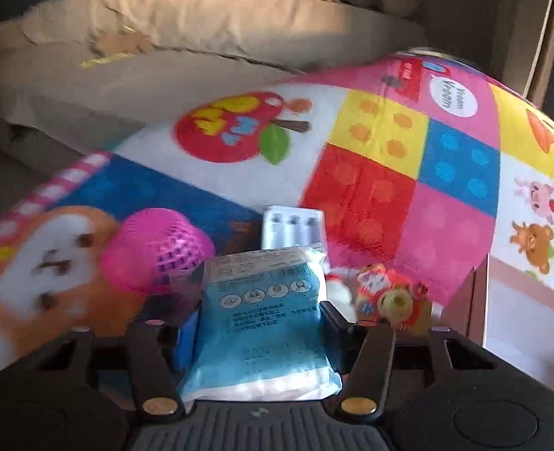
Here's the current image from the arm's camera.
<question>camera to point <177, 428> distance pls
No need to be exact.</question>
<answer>Roughly 5 centimeters from the viewpoint.</answer>
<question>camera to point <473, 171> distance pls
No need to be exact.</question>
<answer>Roughly 32 centimeters from the viewpoint.</answer>
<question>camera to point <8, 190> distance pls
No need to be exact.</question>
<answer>Roughly 101 centimeters from the viewpoint.</answer>
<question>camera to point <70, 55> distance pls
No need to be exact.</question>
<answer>Roughly 112 centimeters from the viewpoint.</answer>
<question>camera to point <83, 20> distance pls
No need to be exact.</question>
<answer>Roughly 129 centimeters from the viewpoint.</answer>
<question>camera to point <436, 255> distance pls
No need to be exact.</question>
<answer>Roughly 29 centimeters from the viewpoint.</answer>
